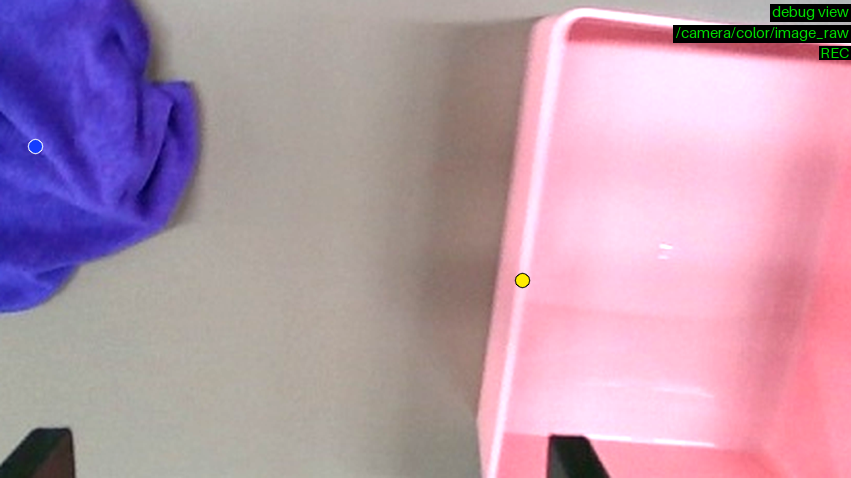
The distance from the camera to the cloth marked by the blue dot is 50.3 centimetres.
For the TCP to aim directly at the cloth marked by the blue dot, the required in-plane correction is 19.7 centimetres to the left and 2.8 centimetres up.
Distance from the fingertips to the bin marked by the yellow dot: 31.3 centimetres.
